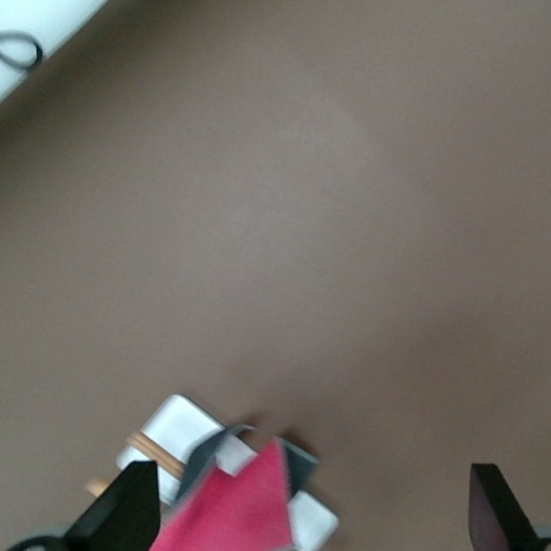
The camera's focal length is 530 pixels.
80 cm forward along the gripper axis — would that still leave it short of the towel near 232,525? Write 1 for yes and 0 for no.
0
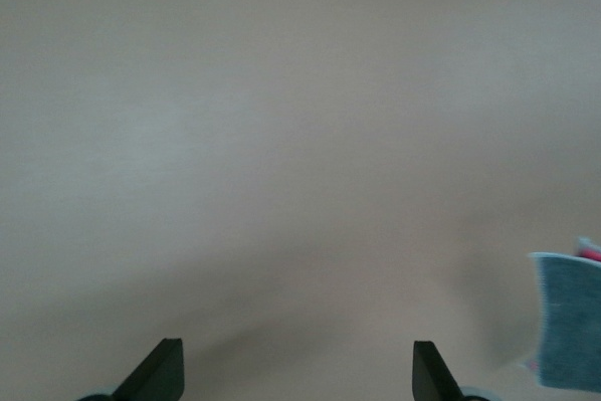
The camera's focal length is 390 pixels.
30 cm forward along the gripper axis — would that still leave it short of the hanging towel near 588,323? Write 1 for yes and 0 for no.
0
